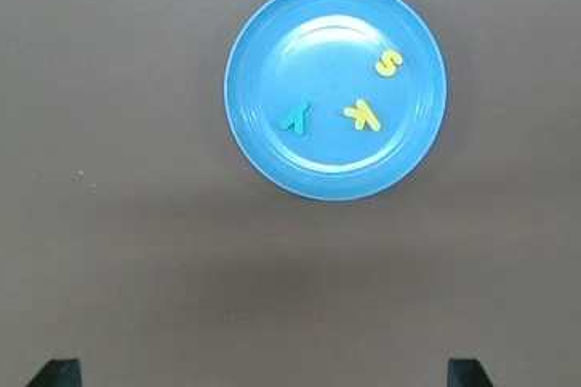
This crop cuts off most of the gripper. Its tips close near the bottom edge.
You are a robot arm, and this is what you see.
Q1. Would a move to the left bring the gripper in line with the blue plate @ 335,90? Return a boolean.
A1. false

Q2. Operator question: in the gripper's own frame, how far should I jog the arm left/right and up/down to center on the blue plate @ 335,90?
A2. 36 millimeters right, 70 millimeters up

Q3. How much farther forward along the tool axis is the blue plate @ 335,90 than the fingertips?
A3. approx. 412 millimeters

